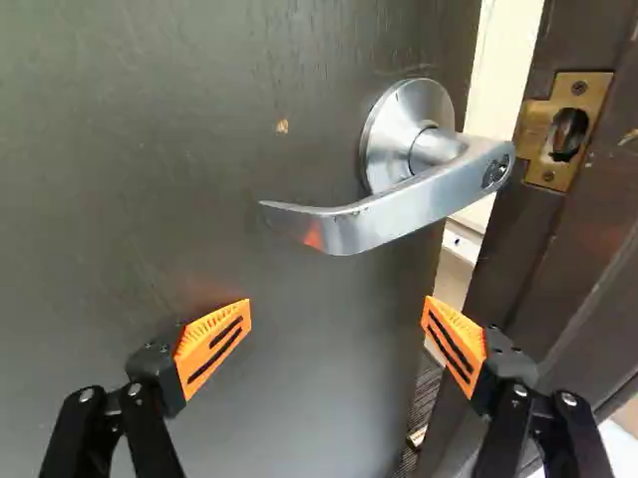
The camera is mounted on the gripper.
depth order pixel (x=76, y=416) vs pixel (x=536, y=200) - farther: pixel (x=536, y=200)
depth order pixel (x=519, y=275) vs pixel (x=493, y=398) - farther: pixel (x=519, y=275)
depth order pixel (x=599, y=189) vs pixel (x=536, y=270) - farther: pixel (x=536, y=270)
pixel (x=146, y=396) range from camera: 9.6 cm
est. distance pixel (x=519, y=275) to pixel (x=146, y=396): 26.0 cm
